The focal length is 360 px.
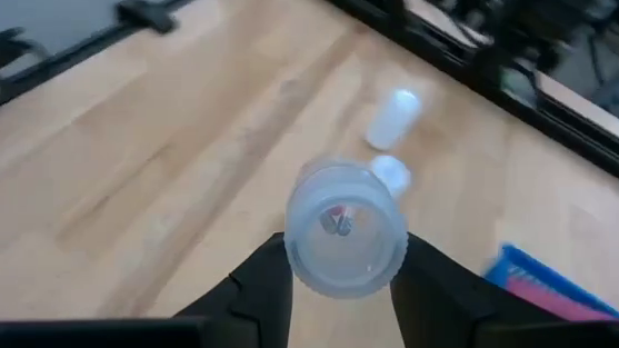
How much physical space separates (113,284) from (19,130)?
0.141 meters

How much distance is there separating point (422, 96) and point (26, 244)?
0.423 metres

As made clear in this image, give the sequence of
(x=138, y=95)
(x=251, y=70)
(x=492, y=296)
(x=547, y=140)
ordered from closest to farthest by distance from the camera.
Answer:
(x=492, y=296) → (x=138, y=95) → (x=251, y=70) → (x=547, y=140)

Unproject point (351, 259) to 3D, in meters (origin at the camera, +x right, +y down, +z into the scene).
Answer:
(0.010, 0.020, 0.085)

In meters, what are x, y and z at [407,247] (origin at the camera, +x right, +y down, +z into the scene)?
(0.024, 0.018, 0.089)

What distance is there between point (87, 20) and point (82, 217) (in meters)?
0.214

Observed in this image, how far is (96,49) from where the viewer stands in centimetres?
33.0

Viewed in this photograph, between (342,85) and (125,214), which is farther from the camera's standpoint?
(342,85)

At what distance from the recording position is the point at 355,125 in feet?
1.260

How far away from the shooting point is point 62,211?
239 millimetres

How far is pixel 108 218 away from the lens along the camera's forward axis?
0.246 meters

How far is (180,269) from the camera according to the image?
0.794 ft

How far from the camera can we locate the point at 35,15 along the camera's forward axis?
0.326 metres

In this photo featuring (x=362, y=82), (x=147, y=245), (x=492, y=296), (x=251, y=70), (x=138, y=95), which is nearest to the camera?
(x=492, y=296)

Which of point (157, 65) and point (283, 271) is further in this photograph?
point (157, 65)

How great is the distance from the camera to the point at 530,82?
0.490 meters

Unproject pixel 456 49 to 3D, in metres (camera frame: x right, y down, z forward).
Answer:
(0.201, -0.171, 0.496)

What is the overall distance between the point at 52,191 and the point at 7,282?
0.065 meters

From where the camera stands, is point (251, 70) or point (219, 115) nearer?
point (219, 115)

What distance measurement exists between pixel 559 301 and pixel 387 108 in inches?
8.57

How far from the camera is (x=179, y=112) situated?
320 millimetres

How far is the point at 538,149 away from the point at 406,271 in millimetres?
477

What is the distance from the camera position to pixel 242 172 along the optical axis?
305 millimetres
